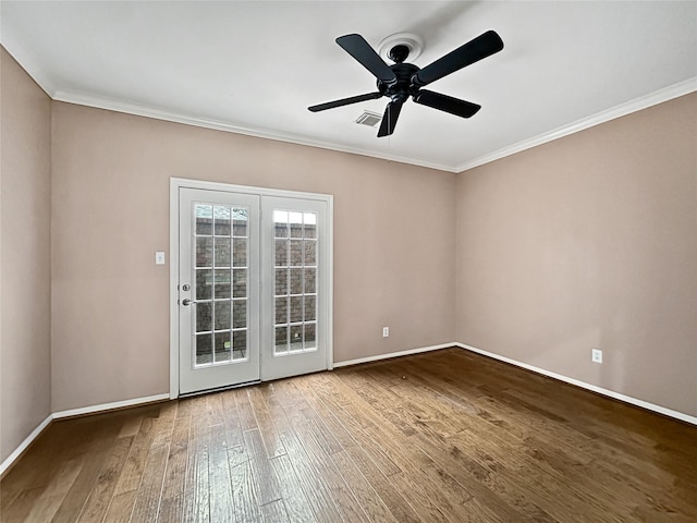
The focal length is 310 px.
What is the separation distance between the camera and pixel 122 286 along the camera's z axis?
2.71 m

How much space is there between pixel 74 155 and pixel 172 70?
1.16m

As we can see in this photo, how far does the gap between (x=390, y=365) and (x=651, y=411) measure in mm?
2390

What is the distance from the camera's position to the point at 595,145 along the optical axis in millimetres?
3012

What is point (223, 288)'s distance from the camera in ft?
10.2

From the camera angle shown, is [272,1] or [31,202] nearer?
[272,1]

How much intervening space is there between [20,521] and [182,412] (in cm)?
113

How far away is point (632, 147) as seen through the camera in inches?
108

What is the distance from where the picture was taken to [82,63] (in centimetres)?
216

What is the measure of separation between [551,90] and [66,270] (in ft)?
13.9

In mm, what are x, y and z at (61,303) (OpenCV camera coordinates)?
(-2355, 344, 2520)

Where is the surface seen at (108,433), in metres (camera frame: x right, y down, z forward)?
(-1.82, 1.30, 2.33)

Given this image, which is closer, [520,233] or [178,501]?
[178,501]

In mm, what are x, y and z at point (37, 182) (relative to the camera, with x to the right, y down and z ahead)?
(-2317, -588, 2287)

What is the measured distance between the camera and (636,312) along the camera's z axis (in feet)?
8.97

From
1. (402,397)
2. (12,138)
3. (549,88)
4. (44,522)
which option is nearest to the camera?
(44,522)

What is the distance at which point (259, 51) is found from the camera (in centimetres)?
204

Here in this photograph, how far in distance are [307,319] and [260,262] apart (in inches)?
33.8

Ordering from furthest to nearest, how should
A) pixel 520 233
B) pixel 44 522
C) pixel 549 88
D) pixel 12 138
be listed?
pixel 520 233 → pixel 549 88 → pixel 12 138 → pixel 44 522

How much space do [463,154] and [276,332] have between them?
3.25 metres

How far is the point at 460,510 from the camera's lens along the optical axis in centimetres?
163

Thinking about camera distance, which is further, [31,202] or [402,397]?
[402,397]

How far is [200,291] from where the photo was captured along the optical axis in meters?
3.00
